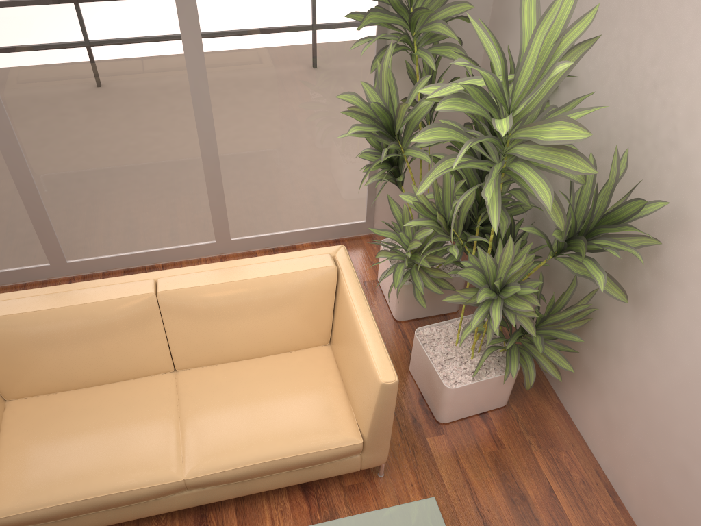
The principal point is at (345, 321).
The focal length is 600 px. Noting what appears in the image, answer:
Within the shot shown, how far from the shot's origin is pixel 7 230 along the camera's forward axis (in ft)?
11.6

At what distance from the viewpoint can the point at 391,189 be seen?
401cm

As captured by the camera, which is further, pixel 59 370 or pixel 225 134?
pixel 225 134

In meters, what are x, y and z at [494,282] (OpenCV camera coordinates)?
(0.56, -0.15, 2.28)

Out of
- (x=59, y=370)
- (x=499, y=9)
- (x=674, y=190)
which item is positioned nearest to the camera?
(x=674, y=190)

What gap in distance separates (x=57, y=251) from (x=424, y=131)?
262cm

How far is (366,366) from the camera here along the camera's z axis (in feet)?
8.12

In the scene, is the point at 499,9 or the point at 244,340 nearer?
the point at 244,340

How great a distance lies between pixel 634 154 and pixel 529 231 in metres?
0.65

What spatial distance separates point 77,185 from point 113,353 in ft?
4.23

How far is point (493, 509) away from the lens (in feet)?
9.32

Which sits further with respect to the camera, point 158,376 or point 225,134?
point 225,134

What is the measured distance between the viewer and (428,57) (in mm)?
2639

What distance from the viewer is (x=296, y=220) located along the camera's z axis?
3.99 meters

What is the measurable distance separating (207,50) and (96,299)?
144cm

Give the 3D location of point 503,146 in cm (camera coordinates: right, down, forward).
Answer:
(55, -61, 212)

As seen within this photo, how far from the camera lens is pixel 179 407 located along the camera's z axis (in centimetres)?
272

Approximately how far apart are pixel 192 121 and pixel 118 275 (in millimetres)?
1158

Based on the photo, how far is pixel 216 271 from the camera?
271 cm

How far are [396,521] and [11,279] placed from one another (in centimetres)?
292

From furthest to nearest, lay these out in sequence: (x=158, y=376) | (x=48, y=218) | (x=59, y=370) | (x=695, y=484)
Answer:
(x=48, y=218) → (x=158, y=376) → (x=59, y=370) → (x=695, y=484)

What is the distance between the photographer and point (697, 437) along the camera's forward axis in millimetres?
2330

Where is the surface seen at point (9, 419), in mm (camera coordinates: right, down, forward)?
(-1473, 428, 2647)
